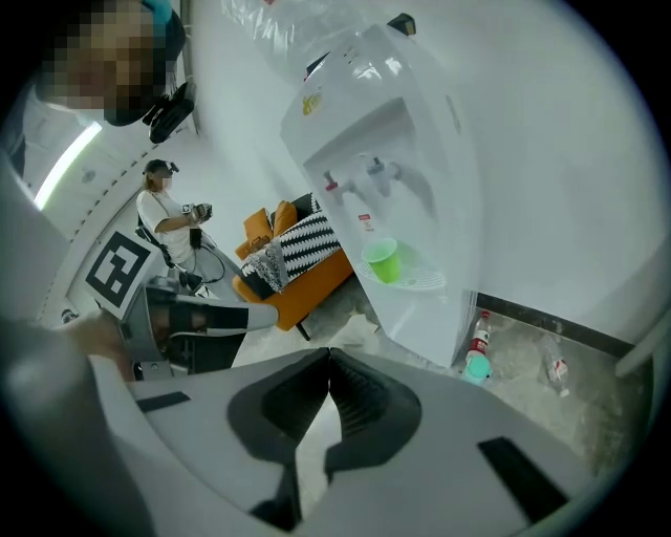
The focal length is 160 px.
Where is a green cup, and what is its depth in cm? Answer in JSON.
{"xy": [383, 265], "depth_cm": 28.9}
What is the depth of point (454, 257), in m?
0.223
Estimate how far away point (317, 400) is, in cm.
8.9
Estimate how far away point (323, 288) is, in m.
0.859
